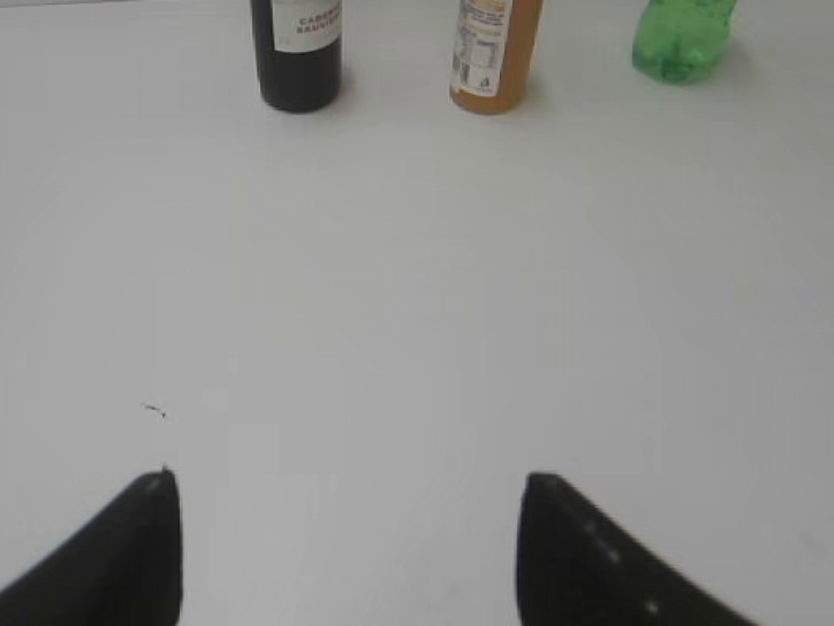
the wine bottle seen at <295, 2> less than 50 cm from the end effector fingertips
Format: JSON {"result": true}
